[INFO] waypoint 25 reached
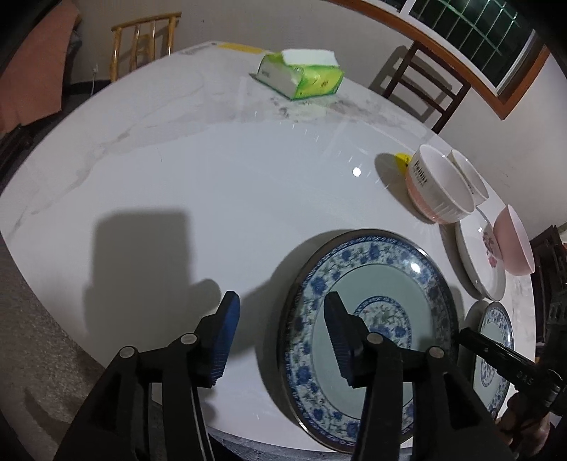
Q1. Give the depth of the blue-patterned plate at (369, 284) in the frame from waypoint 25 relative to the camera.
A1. About 17.2 centimeters.

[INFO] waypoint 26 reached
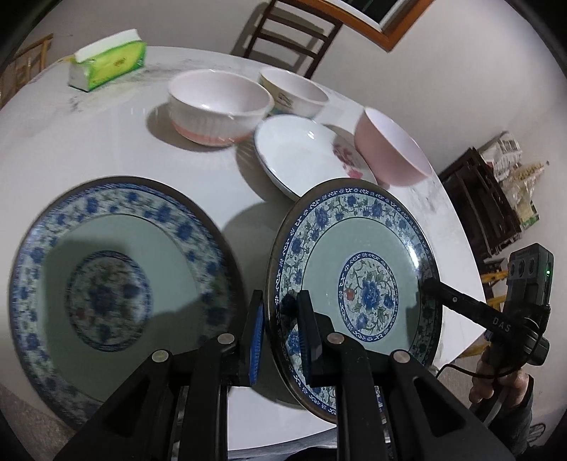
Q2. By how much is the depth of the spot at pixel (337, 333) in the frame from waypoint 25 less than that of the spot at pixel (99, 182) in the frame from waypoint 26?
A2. 3.5 centimeters.

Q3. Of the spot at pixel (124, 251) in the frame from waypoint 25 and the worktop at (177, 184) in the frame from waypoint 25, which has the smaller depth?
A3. The spot at pixel (124, 251) in the frame from waypoint 25.

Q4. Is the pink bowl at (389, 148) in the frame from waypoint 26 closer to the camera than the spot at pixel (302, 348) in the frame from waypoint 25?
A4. No.

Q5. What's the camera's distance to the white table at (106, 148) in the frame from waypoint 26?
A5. About 16.0 centimeters.

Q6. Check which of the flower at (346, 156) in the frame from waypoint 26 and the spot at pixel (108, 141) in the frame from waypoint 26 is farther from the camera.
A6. The flower at (346, 156) in the frame from waypoint 26.

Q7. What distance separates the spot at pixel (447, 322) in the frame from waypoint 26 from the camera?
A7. About 26.2 centimeters.

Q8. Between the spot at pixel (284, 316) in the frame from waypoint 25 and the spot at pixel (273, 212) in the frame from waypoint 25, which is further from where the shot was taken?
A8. The spot at pixel (273, 212) in the frame from waypoint 25.

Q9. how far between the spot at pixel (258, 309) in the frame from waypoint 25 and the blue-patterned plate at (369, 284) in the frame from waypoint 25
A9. About 9.4 centimeters.

